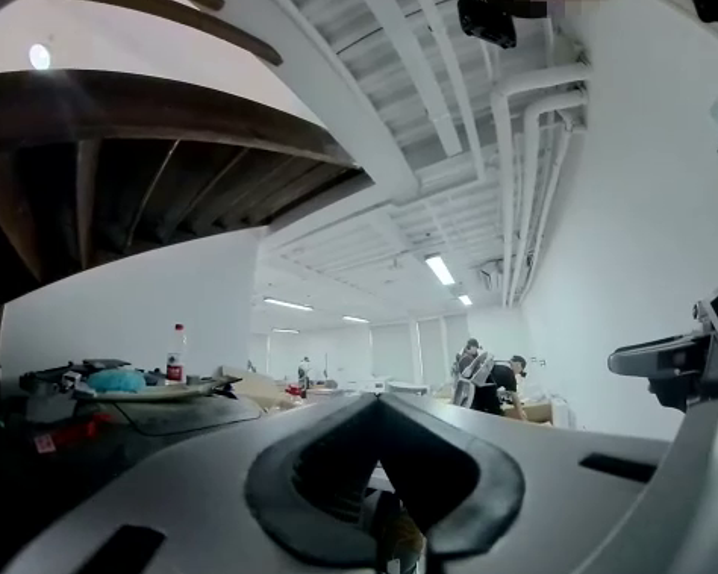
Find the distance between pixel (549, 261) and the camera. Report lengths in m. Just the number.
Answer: 2.215
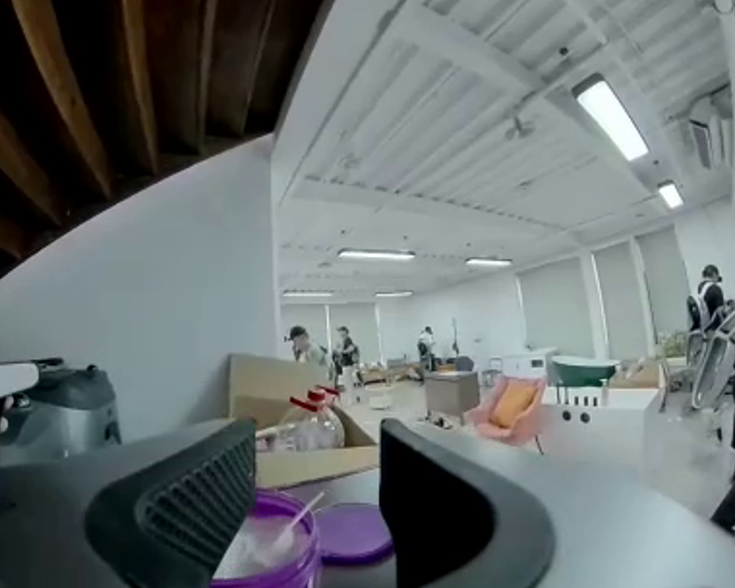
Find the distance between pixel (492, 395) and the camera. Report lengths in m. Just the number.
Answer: 3.264
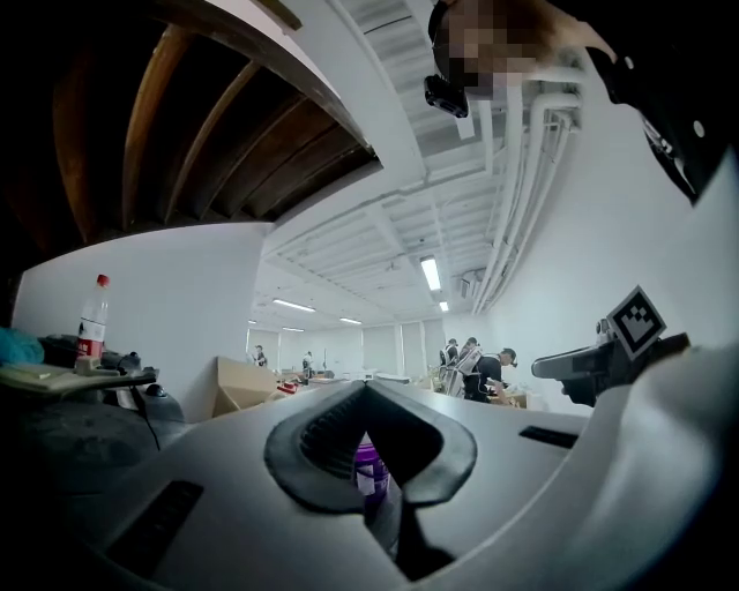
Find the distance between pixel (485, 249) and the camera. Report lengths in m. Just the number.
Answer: 2.449
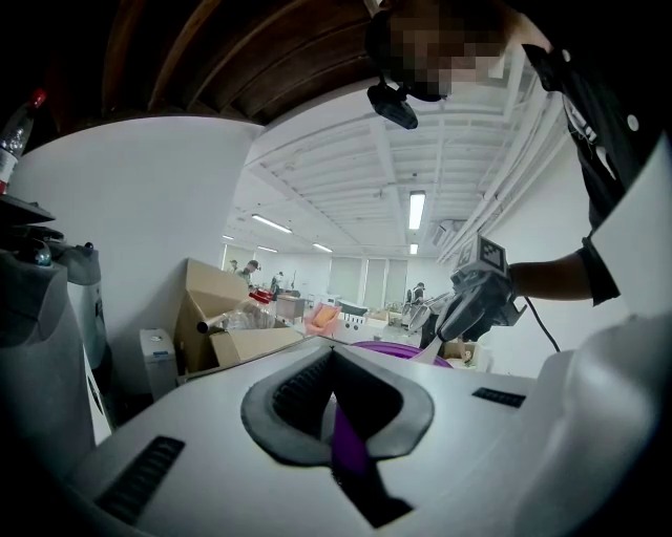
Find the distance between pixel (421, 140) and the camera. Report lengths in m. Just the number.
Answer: 1.214
